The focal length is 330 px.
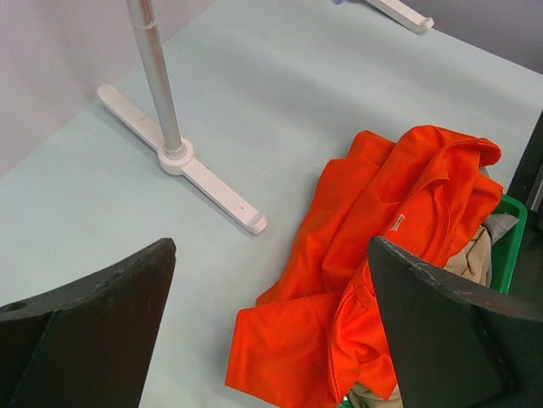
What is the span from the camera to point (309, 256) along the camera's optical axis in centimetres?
42.5

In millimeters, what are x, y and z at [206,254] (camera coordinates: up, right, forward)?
(-71, -100, 491)

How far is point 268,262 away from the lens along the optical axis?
487mm

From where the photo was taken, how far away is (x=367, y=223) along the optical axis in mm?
409

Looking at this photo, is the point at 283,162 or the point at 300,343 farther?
the point at 283,162

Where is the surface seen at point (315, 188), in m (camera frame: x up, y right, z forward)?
(0.030, 0.066, 0.541)

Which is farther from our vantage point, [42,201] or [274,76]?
[274,76]

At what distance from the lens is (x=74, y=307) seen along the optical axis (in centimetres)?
7.6

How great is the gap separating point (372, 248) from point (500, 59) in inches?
29.68

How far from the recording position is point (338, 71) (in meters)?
0.654

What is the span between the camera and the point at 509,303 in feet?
0.252

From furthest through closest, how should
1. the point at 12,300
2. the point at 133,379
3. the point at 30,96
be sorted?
the point at 30,96 → the point at 12,300 → the point at 133,379

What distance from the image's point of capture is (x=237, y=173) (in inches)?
21.67

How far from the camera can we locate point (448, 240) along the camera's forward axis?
40.4 cm

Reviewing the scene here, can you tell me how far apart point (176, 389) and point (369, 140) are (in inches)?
17.27

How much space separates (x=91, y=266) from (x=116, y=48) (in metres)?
0.389

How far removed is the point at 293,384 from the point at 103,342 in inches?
12.58

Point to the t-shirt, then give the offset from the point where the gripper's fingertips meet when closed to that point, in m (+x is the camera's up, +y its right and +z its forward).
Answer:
(399, 229), offset (-0.010, 0.152, 0.248)
